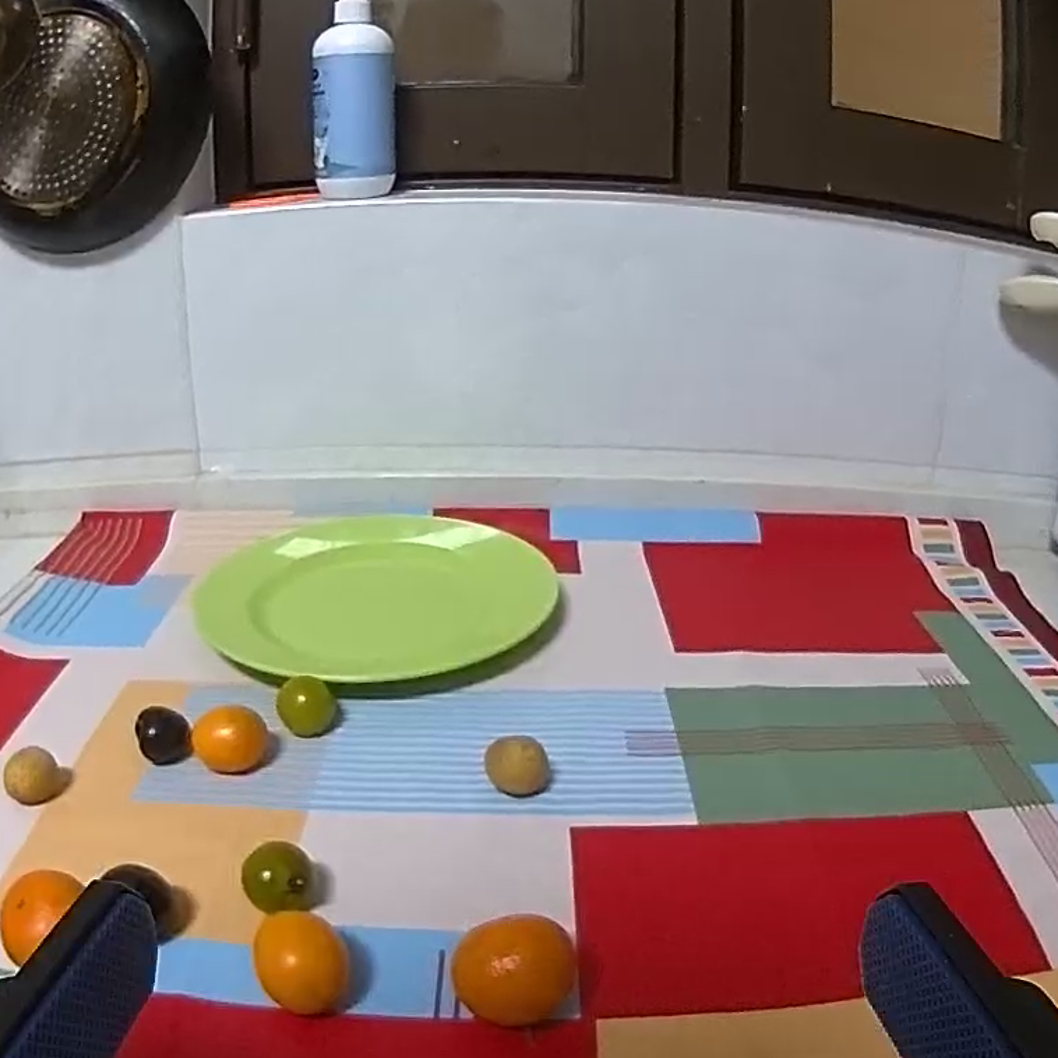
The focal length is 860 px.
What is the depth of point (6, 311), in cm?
56.6
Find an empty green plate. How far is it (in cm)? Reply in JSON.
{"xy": [376, 598], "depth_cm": 52.2}
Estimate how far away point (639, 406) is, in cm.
60.8
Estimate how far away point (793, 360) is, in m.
0.586
